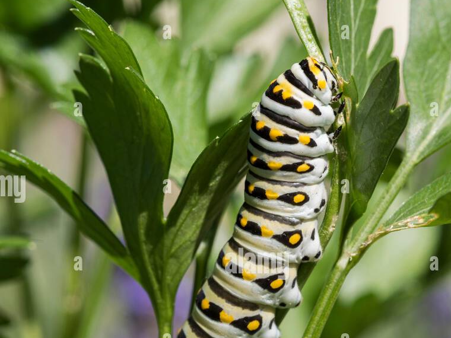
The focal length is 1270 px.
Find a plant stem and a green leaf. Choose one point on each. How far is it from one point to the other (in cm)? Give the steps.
Plant stem: at (323, 317), depth ≈ 13.2 cm
Green leaf: at (129, 142), depth ≈ 14.1 cm
Difference across the image ≈ 2.9 cm
Depth difference = 14.1 − 13.2 = 0.9 cm
Total distance = √(difference across the image² + depth difference²) = √(2.9² + 0.9²) = 3.0 cm
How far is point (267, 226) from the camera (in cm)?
14.7
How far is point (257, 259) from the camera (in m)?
0.15
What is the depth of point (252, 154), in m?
0.14
